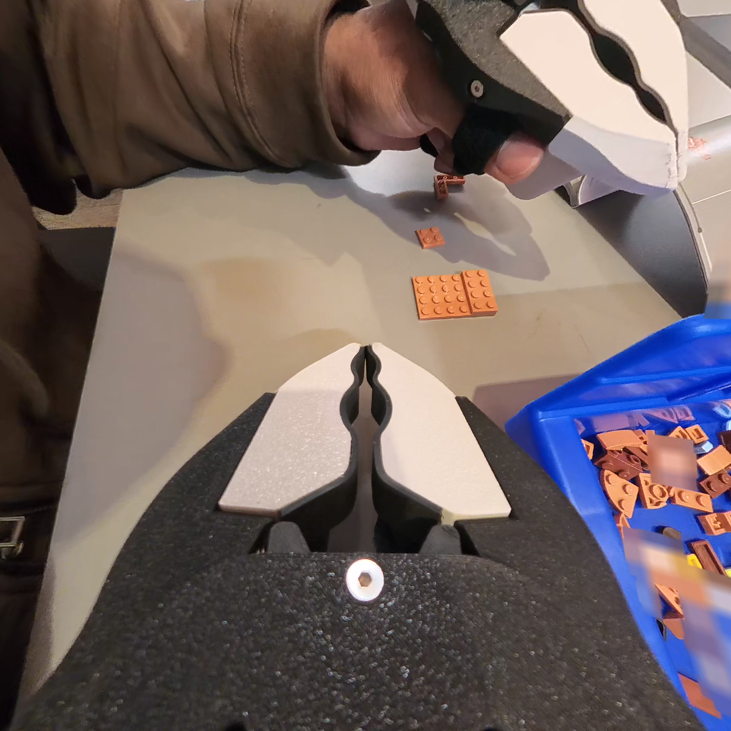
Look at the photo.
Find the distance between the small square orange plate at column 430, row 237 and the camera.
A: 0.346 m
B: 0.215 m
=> B
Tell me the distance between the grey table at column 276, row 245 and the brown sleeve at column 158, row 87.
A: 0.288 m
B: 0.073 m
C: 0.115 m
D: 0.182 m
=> C
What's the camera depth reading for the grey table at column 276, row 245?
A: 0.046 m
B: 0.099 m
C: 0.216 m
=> C
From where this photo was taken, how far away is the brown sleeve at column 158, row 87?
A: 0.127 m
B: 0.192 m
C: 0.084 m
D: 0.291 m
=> B
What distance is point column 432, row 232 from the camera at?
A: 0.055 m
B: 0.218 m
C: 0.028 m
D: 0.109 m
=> B
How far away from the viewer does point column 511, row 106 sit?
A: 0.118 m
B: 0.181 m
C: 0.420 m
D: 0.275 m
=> A
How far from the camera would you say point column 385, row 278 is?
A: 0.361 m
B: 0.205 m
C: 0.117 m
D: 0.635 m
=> B
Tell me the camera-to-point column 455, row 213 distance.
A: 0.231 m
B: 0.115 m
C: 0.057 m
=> A
